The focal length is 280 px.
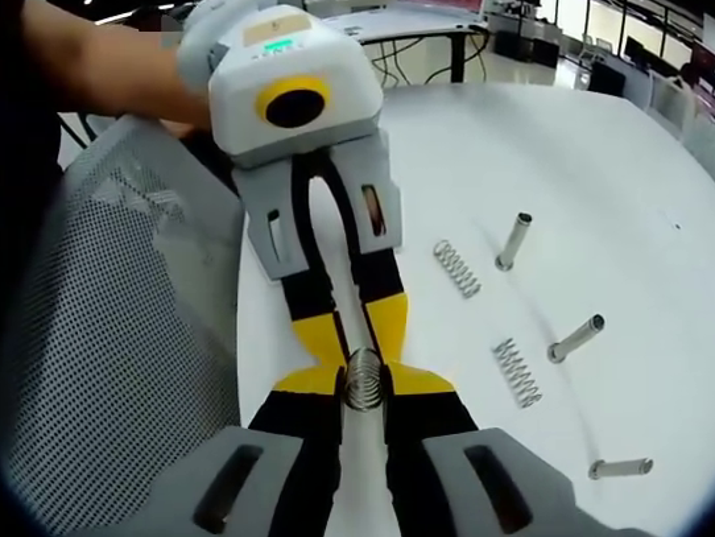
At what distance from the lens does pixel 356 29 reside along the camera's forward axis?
31.6 centimetres

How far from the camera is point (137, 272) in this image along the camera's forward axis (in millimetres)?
169

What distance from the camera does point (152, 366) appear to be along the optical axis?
0.507 feet

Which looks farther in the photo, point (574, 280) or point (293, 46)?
point (574, 280)

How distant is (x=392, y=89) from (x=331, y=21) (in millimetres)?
209

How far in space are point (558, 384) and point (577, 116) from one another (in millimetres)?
554

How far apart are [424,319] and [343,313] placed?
0.197 feet

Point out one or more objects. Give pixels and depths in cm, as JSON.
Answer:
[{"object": "loose spring", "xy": [455, 268], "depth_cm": 21.3}]

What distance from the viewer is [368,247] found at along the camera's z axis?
0.135 metres

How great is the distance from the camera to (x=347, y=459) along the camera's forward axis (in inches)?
5.83

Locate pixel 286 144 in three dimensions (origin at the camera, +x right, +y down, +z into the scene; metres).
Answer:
(-0.032, -0.055, 0.113)

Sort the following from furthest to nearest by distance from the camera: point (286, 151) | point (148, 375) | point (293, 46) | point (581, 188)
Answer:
point (581, 188), point (148, 375), point (286, 151), point (293, 46)

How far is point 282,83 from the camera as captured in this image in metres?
0.073

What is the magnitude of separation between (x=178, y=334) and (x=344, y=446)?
153 millimetres

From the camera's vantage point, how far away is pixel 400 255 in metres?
0.235

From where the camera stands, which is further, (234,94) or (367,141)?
(367,141)

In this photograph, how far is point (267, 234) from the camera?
0.132 metres

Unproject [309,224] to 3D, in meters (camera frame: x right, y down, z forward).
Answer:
(-0.025, -0.023, 0.146)
